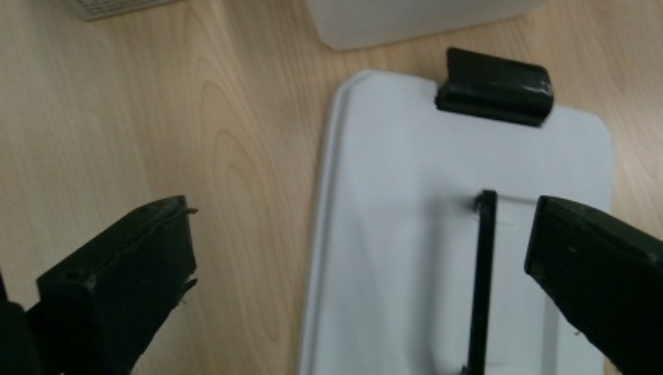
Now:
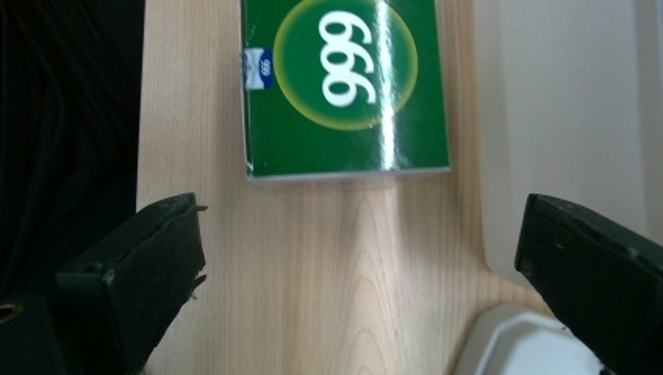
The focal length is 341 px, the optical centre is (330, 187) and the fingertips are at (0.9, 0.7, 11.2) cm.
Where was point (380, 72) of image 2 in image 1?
out of view
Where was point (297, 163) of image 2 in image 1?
out of view
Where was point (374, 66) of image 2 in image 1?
out of view
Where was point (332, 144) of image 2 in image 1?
out of view
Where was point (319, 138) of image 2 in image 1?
out of view
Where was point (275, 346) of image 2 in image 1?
[137, 164]
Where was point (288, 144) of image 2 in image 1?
out of view
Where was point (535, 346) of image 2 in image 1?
[369, 87]
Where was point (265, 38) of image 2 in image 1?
out of view
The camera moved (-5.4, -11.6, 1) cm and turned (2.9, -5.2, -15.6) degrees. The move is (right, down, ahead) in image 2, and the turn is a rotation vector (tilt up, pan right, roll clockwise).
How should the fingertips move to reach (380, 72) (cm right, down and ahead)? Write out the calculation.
In image 1: out of view, so can't triangulate
Estimated depth ≈ 12.5 cm
Right of the camera = (x − centre x) × depth ÷ focal length = (380 − 330) × 12.5 ÷ 341 = 1.8 cm
Down from the camera = (y − centre y) × depth ÷ focal length = (72 − 187) × 12.5 ÷ 341 = -4.2 cm
Offset = (right, down, depth) − fingertips = (1.8, -4.2, 12.5) − (0.9, 0.7, 11.2) = (0.9, -4.9, 1.3) cm
Between the fingers? no
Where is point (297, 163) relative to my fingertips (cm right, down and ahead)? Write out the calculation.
In image 1: out of view, so can't triangulate
Estimated depth ≈ 12.1 cm
Right of the camera = (x − centre x) × depth ÷ focal length = (297 − 330) × 12.1 ÷ 341 = -1.2 cm
Down from the camera = (y − centre y) × depth ÷ focal length = (163 − 187) × 12.1 ÷ 341 = -0.9 cm
Offset = (right, down, depth) − fingertips = (-1.2, -0.9, 12.1) − (0.9, 0.7, 11.2) = (-2.1, -1.6, 0.9) cm
Between the fingers? maybe
